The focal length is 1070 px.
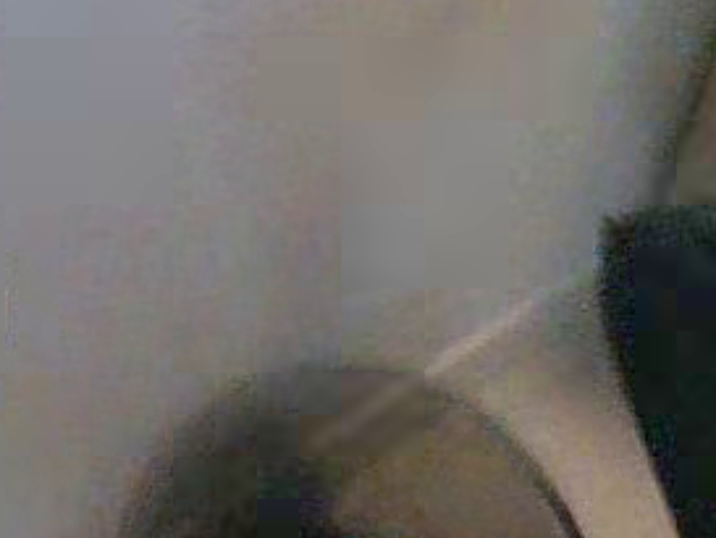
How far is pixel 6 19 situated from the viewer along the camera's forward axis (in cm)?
34.5

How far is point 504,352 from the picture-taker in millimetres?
865

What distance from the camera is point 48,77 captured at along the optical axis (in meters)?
0.375

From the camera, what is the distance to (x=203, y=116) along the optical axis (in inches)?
17.47
